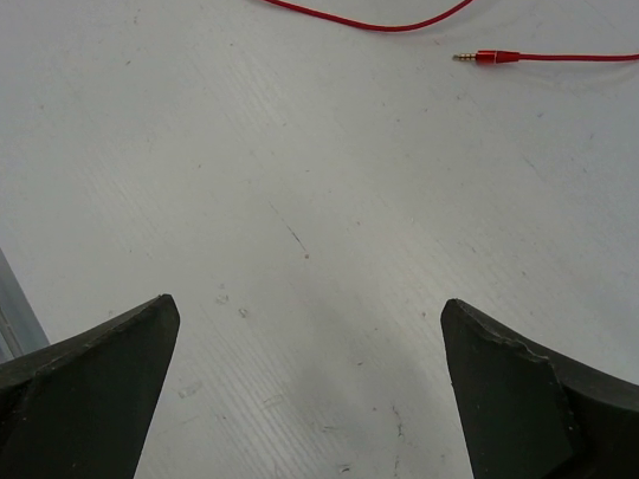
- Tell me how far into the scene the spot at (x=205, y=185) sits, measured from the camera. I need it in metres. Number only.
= 0.284
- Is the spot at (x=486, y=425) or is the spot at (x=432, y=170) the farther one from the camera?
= spot at (x=432, y=170)
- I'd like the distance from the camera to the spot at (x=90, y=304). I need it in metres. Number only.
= 0.275
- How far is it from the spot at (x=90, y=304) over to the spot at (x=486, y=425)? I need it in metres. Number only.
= 0.242
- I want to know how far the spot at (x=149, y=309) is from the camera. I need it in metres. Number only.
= 0.132
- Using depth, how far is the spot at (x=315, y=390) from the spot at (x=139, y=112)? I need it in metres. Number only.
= 0.208
